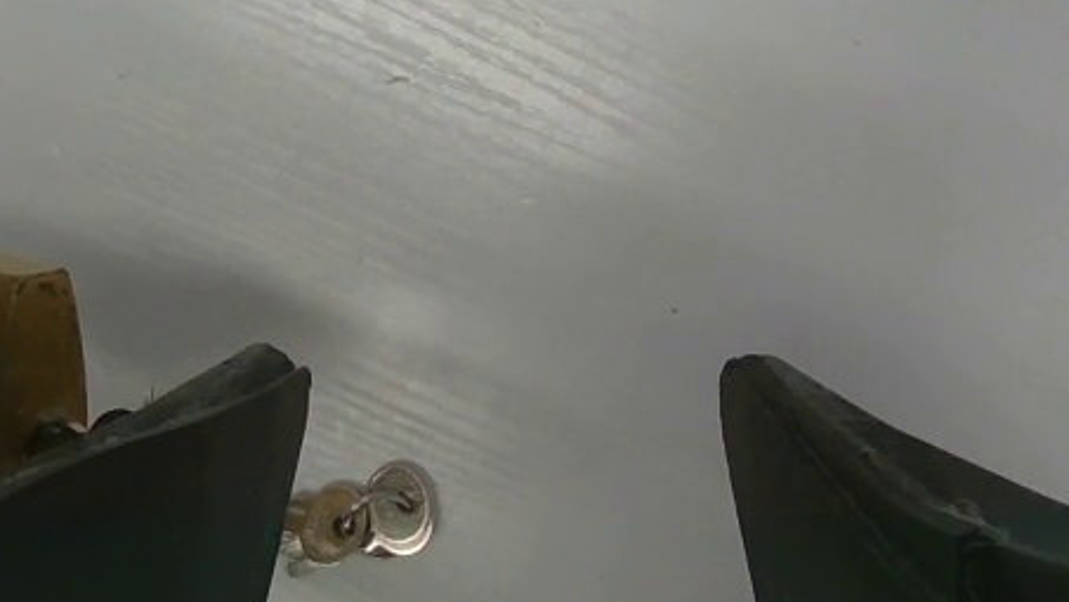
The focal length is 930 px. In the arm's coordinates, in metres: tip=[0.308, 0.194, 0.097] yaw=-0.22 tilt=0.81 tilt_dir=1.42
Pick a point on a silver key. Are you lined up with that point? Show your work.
Silver key: pixel (399, 494)
Where the gripper would land if lowered straight down: (536, 304)
Offset right in the picture ≈ -0.035 m
Offset up in the picture ≈ -0.050 m
Picture right, in the arm's axes = (cos(yaw), sin(yaw)) = (cos(-0.22), sin(-0.22)) = (0.976, -0.218)
Picture up, in the arm's axes = (-sin(yaw), cos(yaw)) = (0.218, 0.976)
Move = offset right × picture right + offset up × picture up = -0.035 × (0.976, -0.218) + (-0.050) × (0.218, 0.976) = (-0.045, -0.041) m
Target = tip + move = (0.308, 0.194) + (-0.045, -0.041) = (0.263, 0.153) m
Length of the move = √((-0.045)² + (-0.041)²) = 0.061 m
Lined up (within 0.02 m)? 0.061 ≥ 0.02, so no
